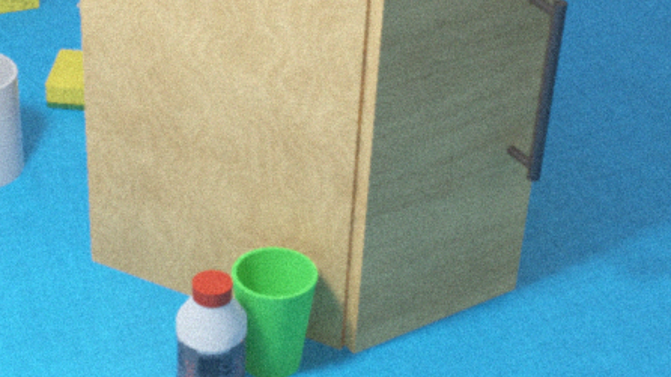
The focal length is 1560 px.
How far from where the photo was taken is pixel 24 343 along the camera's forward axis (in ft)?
4.12

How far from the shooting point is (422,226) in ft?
4.03

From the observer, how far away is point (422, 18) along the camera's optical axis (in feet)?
3.65

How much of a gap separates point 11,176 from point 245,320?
1.203 feet

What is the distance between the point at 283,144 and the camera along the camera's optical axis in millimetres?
1189

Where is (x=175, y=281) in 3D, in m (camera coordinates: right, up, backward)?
(-0.134, -0.078, -1.316)

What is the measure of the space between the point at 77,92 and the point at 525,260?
0.47 m

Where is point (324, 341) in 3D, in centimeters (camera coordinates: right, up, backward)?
(-0.9, -12.5, -127.2)

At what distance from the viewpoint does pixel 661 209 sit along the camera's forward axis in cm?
146.3

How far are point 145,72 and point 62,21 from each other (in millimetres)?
508

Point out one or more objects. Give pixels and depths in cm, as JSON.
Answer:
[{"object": "cup", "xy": [274, 316], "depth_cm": 118.7}, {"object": "bottle", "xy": [211, 347], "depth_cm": 115.6}]

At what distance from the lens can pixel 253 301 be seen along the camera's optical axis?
118.1 centimetres

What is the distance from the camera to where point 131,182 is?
1.28 m

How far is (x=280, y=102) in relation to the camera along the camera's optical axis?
1.17 metres
